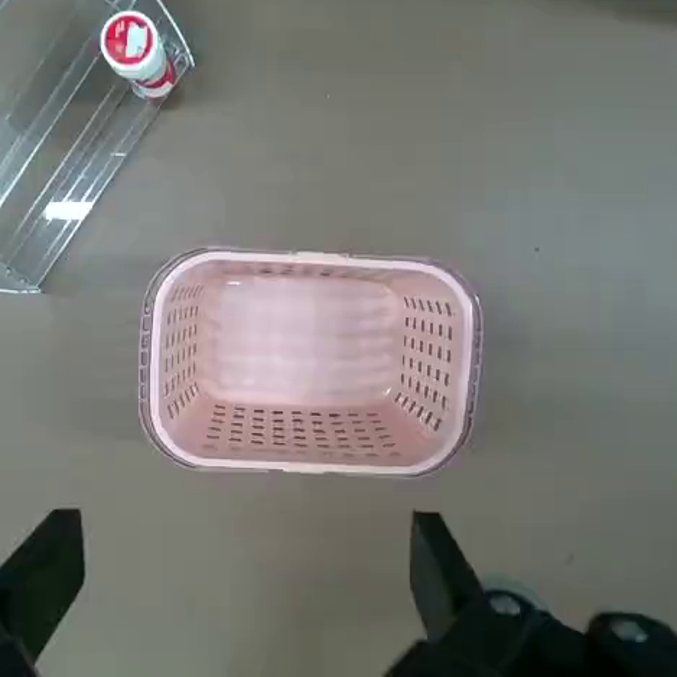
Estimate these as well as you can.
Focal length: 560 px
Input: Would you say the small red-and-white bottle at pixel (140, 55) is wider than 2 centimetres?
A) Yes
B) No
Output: A
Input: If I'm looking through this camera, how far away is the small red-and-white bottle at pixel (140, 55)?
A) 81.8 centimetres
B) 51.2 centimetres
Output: B
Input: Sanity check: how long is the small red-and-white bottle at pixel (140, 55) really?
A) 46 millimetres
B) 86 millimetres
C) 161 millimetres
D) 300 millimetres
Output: B
